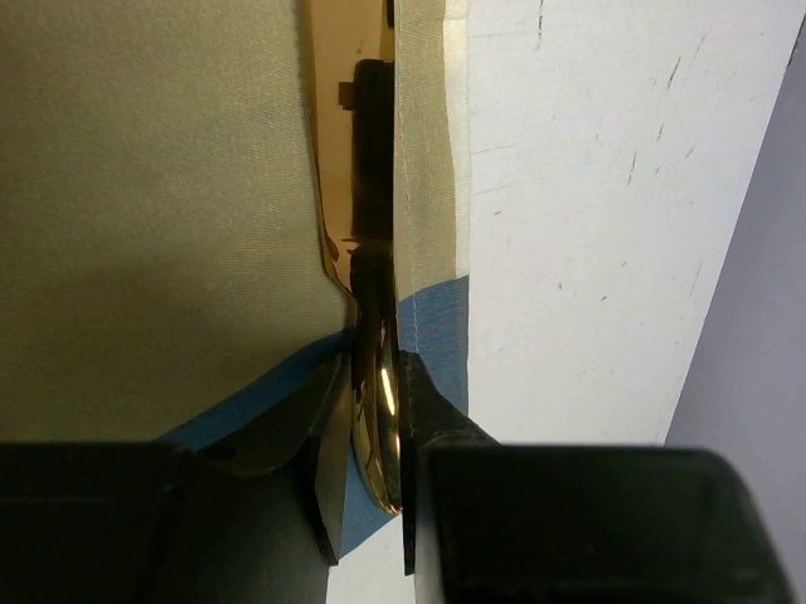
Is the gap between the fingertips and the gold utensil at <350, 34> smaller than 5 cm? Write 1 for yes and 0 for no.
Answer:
0
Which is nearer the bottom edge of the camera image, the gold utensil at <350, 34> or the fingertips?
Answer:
the fingertips
